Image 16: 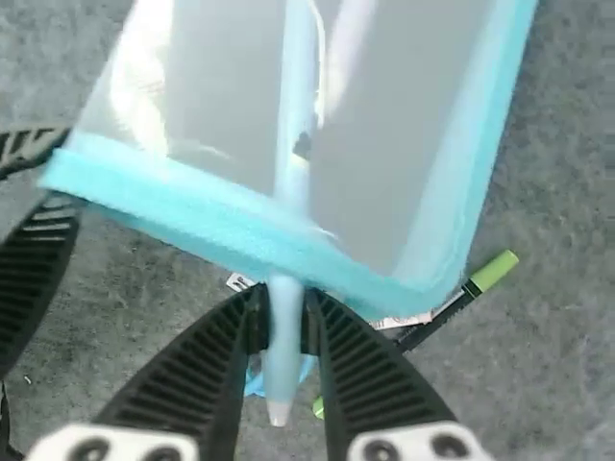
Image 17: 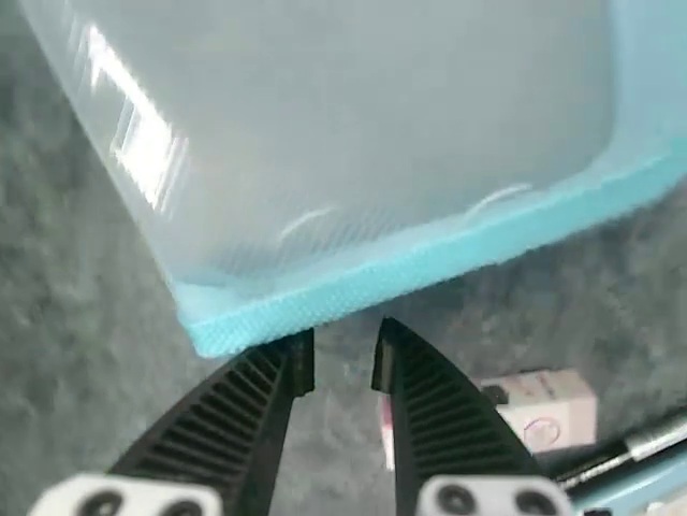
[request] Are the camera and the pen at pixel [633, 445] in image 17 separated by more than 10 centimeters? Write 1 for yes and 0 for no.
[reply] 1
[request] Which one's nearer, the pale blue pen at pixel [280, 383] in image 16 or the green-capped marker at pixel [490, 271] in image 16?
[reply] the pale blue pen
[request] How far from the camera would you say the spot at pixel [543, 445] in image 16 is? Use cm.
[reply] 26.5 centimeters
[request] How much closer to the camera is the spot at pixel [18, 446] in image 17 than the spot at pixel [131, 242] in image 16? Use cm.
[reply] 7.4 centimeters
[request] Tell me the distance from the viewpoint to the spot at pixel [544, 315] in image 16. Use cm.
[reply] 24.5 centimeters
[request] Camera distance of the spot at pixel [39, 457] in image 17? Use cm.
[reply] 15.6 centimeters
